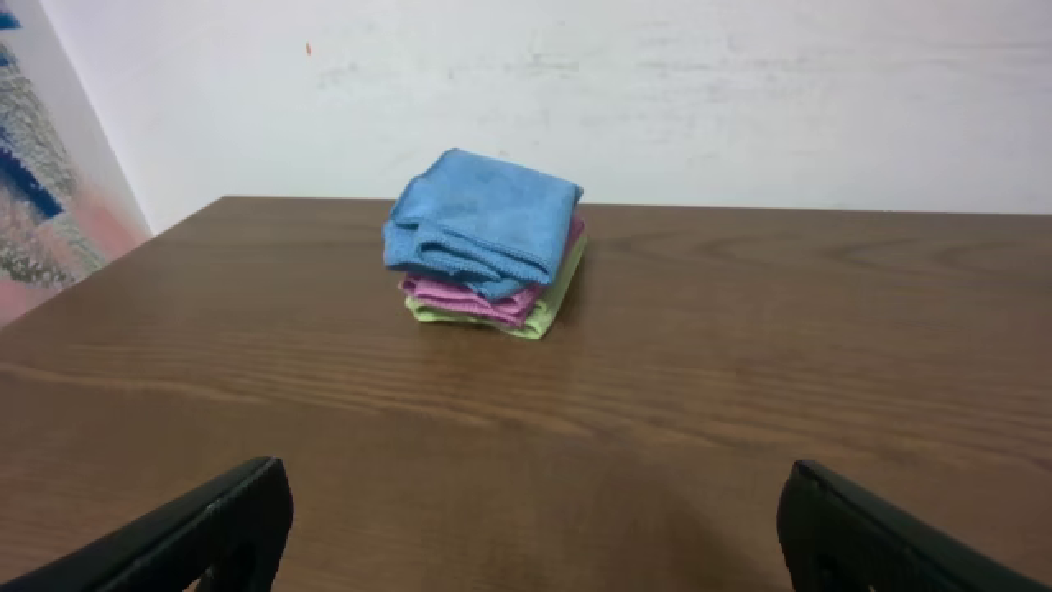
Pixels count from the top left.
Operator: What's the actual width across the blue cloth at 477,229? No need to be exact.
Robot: Best guess: 128mm.
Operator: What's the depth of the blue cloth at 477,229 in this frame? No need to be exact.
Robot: It's roughly 375mm from the lens.
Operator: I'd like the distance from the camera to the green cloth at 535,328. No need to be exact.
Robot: Its depth is about 401mm.
